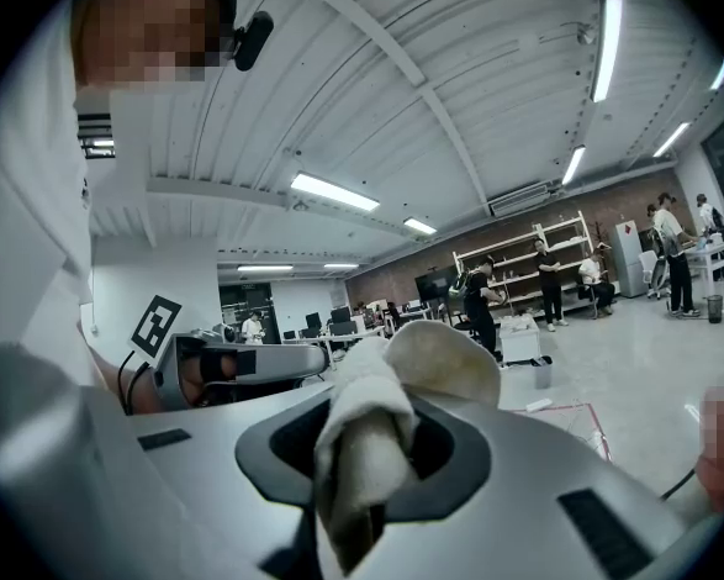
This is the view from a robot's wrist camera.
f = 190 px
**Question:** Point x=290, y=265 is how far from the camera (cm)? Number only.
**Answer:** 404

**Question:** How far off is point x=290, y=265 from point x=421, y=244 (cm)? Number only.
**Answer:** 347

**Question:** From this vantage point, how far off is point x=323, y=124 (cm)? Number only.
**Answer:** 138

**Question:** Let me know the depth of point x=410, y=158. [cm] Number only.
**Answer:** 205

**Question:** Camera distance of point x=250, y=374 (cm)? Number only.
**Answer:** 14

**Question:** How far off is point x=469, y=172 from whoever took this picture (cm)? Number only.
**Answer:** 215

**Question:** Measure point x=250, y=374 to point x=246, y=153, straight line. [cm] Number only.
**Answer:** 222

